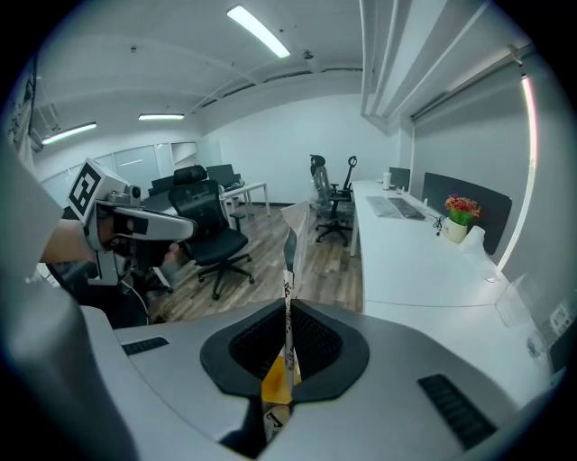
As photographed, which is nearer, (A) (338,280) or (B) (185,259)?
(A) (338,280)

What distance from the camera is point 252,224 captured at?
271.2 centimetres

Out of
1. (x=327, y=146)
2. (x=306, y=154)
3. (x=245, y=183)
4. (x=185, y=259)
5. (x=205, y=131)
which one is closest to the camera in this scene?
(x=185, y=259)

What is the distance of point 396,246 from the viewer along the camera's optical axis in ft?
1.361

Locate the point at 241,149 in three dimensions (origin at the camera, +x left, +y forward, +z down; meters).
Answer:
(1.289, 3.271, -2.259)

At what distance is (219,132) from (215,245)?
3983mm

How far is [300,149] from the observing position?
2.738 m

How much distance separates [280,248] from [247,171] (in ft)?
8.996

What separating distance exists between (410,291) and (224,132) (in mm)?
4743

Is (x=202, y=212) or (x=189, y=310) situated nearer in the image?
(x=189, y=310)

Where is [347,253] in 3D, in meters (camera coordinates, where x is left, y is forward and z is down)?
(-0.730, 1.608, 0.256)

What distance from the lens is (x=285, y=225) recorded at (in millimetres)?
2523

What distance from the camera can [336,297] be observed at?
1078 mm

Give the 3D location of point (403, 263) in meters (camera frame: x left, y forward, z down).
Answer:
(-0.346, 0.336, 0.092)

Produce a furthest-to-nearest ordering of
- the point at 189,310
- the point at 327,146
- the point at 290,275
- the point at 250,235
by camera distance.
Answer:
the point at 327,146 → the point at 250,235 → the point at 189,310 → the point at 290,275

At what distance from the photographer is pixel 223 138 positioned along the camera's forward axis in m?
3.307

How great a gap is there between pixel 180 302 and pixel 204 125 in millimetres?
5043

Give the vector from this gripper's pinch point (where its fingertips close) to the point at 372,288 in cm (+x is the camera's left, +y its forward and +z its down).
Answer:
(-20.9, 17.9, 8.1)

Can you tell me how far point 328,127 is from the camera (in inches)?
91.30

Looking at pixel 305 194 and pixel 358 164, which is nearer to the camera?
pixel 358 164

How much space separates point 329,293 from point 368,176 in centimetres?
248.1

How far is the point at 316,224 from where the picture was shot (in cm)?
244.6

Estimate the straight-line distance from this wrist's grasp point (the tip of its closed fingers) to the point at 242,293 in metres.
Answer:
1.289

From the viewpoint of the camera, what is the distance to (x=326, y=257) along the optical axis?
1579mm

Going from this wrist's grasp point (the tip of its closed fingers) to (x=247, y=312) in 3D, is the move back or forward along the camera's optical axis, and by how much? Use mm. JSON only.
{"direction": "back", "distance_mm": 24}

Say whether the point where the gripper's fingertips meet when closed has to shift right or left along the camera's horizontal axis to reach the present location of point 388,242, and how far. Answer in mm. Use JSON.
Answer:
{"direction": "right", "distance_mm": 376}

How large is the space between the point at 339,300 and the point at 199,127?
225.83 inches
